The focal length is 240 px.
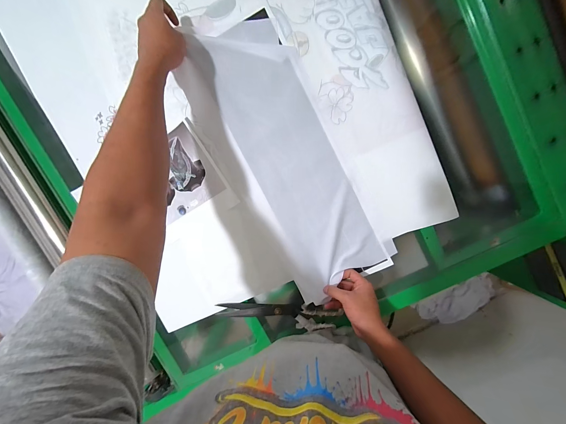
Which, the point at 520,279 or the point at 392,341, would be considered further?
the point at 520,279

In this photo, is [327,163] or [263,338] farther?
[263,338]

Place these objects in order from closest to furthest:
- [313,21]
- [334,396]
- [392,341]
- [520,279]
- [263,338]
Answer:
1. [334,396]
2. [392,341]
3. [313,21]
4. [263,338]
5. [520,279]

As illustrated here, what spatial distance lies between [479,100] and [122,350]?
0.790 metres

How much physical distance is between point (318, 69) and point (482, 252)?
54.3 cm

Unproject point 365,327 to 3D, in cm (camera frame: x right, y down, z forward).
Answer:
(15.2, 21.3, 43.9)

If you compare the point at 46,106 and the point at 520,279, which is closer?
the point at 46,106

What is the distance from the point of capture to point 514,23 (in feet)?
1.539

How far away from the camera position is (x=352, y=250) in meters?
0.538

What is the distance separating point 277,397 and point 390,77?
54.6 cm

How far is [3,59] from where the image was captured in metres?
0.529

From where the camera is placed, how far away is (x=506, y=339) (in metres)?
1.014

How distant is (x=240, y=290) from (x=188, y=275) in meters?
0.131

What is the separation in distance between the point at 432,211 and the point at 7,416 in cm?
61.7

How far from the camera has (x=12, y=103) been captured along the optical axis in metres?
0.536

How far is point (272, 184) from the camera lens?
54.0 centimetres

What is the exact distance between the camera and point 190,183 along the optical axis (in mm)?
545

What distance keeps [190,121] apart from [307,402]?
1.752ft

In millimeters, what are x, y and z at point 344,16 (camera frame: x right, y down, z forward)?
(119, -377, 459)

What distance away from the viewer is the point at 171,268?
22.42 inches

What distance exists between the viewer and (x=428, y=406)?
0.362 m

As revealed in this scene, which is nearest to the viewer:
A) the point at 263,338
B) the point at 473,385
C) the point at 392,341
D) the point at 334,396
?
the point at 334,396

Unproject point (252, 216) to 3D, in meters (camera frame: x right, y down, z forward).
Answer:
(-0.071, 0.011, 0.549)
